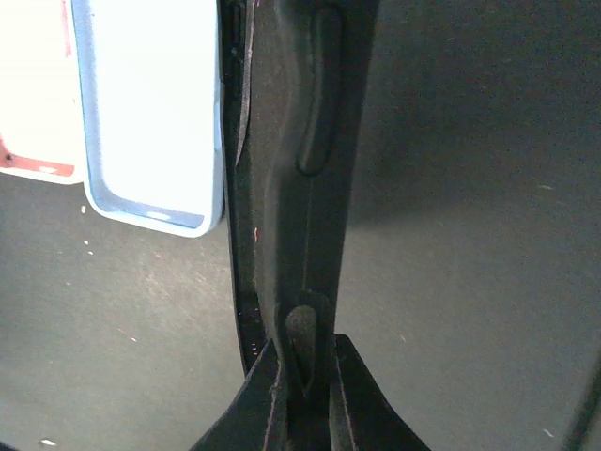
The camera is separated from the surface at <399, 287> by 16.2 centimeters.
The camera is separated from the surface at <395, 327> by 16.8 centimeters.
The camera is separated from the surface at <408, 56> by 13.3 centimeters.
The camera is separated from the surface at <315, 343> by 6.7 centimeters.
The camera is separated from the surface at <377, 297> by 16.7 centimeters.
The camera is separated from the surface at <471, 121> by 13.3 centimeters.
